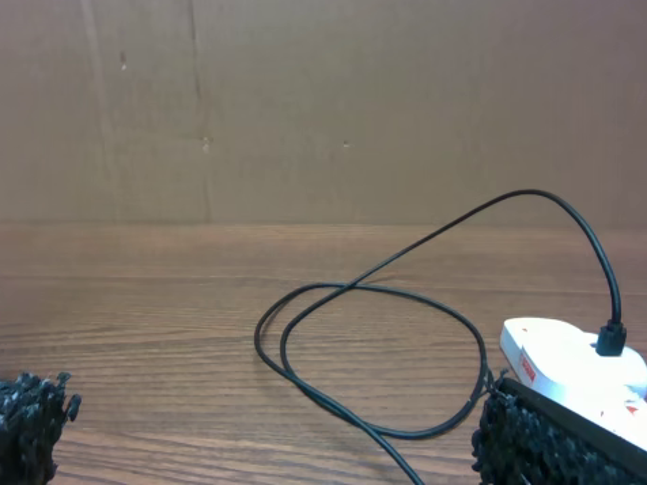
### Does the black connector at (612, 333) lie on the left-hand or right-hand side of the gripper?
right

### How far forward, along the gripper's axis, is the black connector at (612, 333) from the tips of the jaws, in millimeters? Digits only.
175

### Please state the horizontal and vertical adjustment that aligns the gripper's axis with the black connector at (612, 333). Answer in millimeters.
right 230, then down 112

